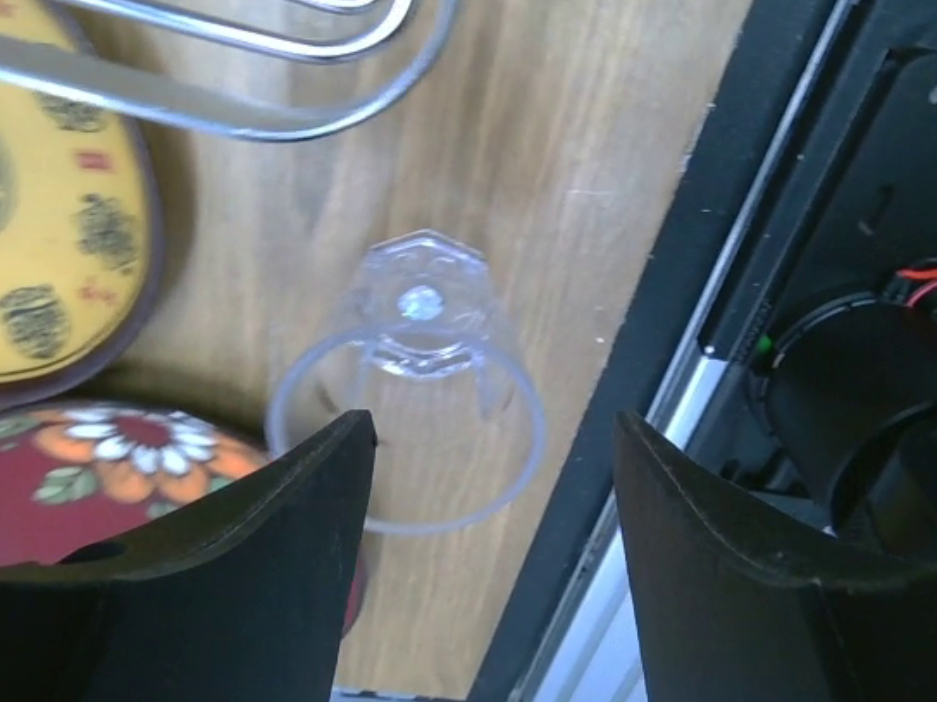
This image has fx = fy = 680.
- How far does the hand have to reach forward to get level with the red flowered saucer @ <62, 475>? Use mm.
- 36mm
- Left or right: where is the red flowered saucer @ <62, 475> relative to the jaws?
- Left
